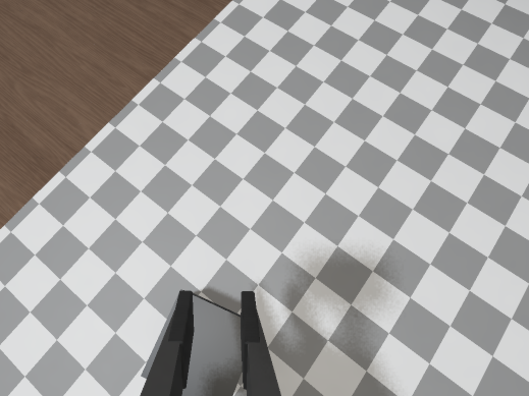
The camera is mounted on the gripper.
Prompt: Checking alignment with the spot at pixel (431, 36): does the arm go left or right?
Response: right

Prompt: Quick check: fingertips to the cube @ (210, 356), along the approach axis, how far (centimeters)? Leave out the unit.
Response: 4

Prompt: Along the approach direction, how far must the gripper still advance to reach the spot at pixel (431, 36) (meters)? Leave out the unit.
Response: 0.27

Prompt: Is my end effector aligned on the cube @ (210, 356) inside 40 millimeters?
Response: no

